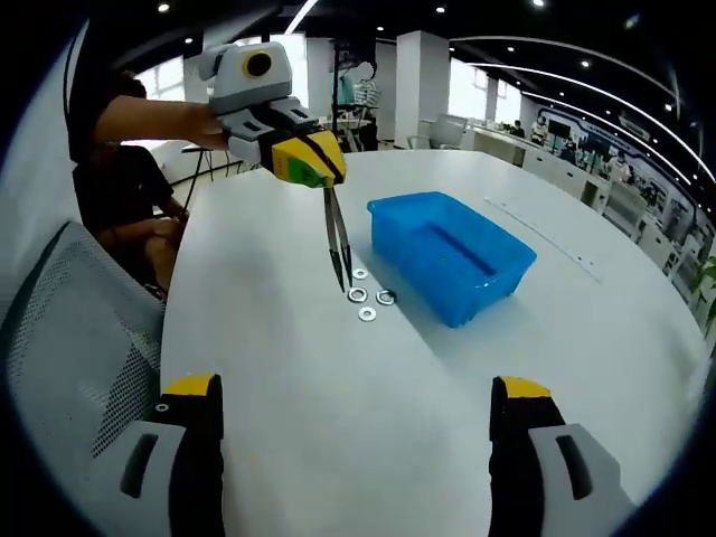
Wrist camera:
- The surface at (284, 375) — depth? A rough figure will do. Tell me briefly.
- 0.16 meters, roughly.
- Please verify whether the lens is less than 0.3 meters from the surface at (206, 145).
- yes
- For this image, is the camera closer to the surface at (344, 401) or not, when compared with the surface at (396, 233)?
- yes
- Estimate the distance from the camera to the surface at (333, 459). A rough figure will do. Answer in a sentence.
- It's 0.11 meters away.
- Find the depth of the surface at (417, 423). A rough figure will do. Tell me briefly.
- Around 0.13 meters.
